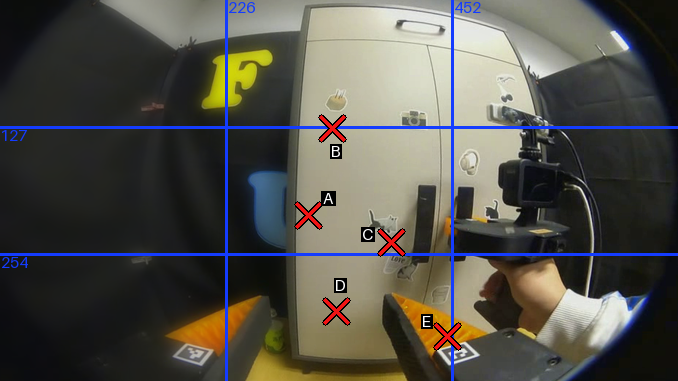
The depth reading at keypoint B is 41.1 cm.
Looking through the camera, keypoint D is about 42.5 cm away.
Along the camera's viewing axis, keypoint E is 8.4 cm out.
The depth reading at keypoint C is 41.0 cm.
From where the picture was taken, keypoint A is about 41.8 cm away.
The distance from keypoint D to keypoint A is 23.9 cm.
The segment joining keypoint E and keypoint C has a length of 33.1 cm.
